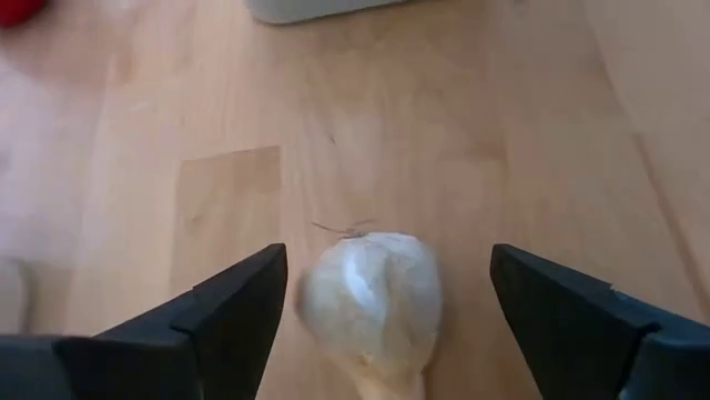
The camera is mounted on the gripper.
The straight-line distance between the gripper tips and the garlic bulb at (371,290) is 2.3 centimetres.
